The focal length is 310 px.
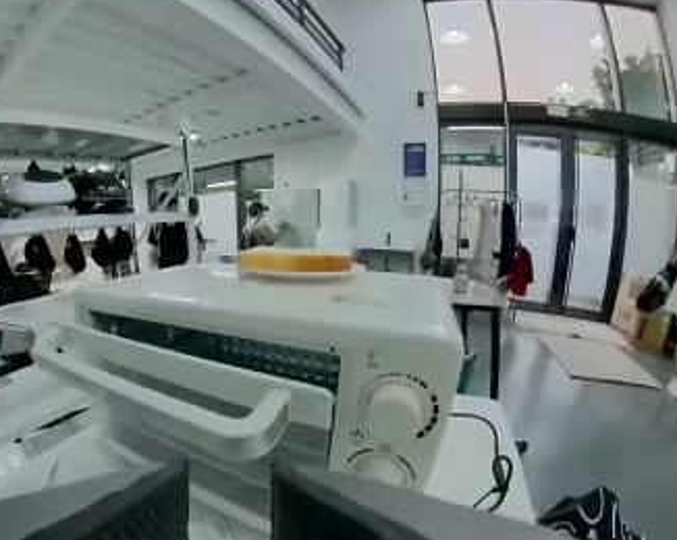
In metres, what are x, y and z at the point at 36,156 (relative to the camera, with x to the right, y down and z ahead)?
(-1.543, -0.692, 1.143)

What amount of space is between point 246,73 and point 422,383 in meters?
3.372

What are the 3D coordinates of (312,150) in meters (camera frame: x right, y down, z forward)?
(-0.325, -1.767, 4.611)

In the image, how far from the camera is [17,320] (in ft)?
2.777

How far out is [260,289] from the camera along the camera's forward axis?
31.8 cm

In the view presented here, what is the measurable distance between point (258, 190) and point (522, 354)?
4326mm

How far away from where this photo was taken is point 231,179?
5229mm

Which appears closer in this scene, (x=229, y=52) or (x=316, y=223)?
(x=229, y=52)

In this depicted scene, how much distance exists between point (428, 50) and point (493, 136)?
138.8cm

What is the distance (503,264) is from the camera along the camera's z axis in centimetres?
403.6

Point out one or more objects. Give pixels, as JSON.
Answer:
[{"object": "handle bar", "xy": [173, 410]}]

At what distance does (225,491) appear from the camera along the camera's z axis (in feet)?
0.995

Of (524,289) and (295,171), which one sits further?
(295,171)

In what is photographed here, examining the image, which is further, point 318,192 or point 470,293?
point 318,192

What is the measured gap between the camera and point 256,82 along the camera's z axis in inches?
110.22

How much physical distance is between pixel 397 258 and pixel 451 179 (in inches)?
50.56

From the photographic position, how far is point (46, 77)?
68.26 inches

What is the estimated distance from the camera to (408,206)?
437.7 cm
